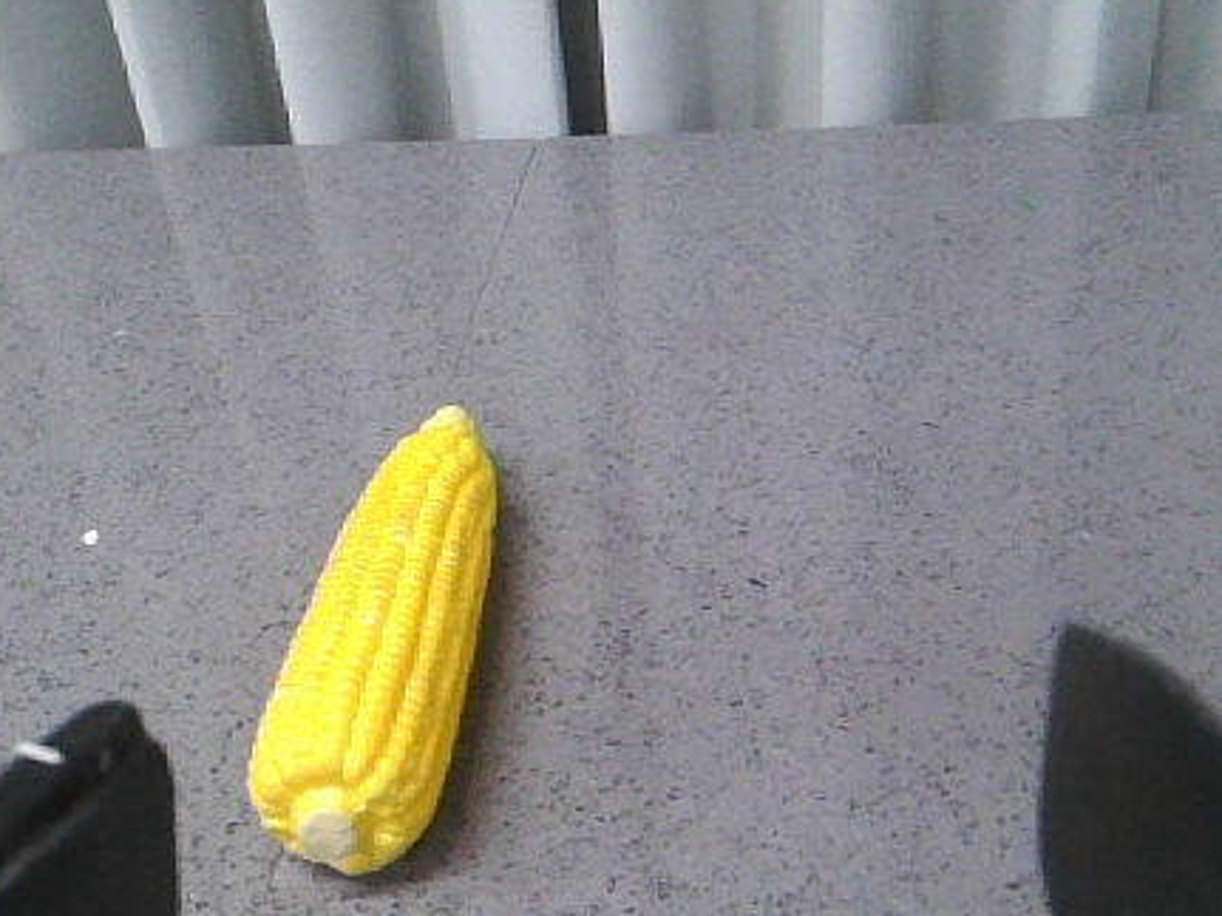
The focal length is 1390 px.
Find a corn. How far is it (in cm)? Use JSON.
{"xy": [384, 639], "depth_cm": 36.4}
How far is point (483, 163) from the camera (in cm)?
73.2
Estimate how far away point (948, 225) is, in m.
0.631
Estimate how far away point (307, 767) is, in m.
0.336
